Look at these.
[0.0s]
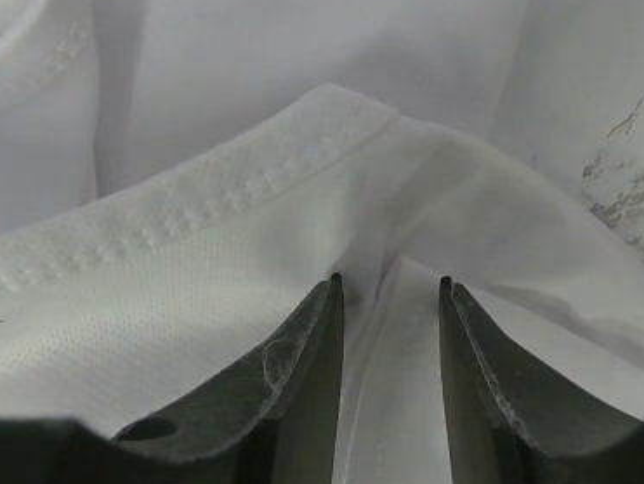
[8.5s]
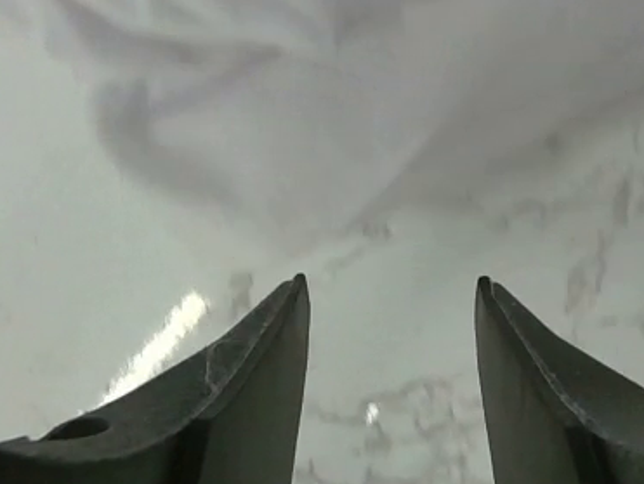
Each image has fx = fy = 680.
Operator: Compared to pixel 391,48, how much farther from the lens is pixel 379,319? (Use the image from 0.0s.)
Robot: 3 cm
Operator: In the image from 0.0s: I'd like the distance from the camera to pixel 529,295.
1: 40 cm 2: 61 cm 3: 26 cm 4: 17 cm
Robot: 4: 17 cm
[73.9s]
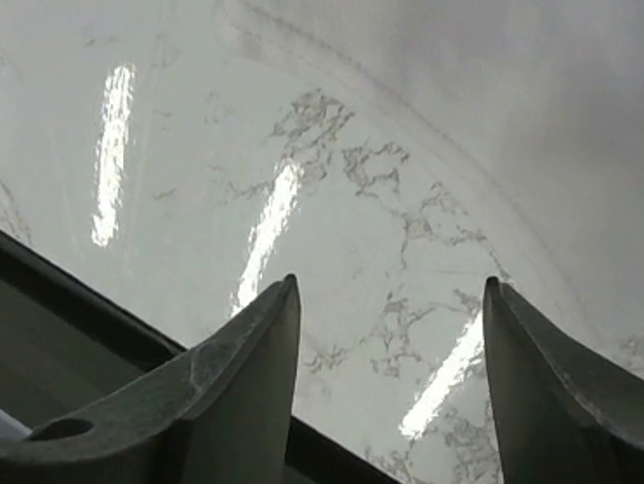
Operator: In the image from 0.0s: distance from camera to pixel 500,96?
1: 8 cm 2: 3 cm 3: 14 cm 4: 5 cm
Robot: 3: 14 cm
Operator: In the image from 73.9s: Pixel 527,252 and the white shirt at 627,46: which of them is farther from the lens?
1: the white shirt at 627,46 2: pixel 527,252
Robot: 2: pixel 527,252
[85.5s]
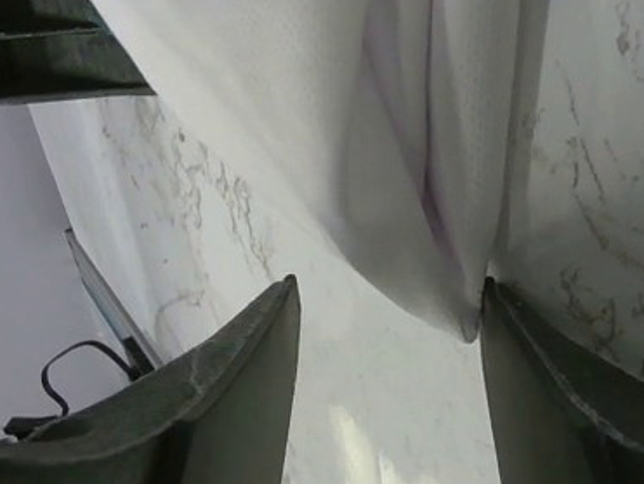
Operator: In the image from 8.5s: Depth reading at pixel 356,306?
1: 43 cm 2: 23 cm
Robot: 2: 23 cm
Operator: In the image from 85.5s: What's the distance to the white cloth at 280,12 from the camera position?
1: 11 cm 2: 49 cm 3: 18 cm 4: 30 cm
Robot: 1: 11 cm
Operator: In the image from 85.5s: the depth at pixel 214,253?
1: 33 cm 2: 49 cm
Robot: 1: 33 cm
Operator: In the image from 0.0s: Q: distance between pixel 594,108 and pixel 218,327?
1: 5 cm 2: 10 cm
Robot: 2: 10 cm
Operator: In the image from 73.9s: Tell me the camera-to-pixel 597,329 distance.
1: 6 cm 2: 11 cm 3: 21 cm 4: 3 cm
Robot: 3: 21 cm
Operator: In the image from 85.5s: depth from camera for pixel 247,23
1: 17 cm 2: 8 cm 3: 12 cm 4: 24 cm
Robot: 3: 12 cm
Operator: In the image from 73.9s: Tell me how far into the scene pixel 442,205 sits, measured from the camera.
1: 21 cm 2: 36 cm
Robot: 1: 21 cm
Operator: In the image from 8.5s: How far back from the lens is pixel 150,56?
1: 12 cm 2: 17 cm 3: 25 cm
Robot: 2: 17 cm
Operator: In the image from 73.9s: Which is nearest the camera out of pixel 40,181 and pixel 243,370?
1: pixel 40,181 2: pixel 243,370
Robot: 2: pixel 243,370
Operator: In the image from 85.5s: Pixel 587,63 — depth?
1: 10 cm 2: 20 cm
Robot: 1: 10 cm
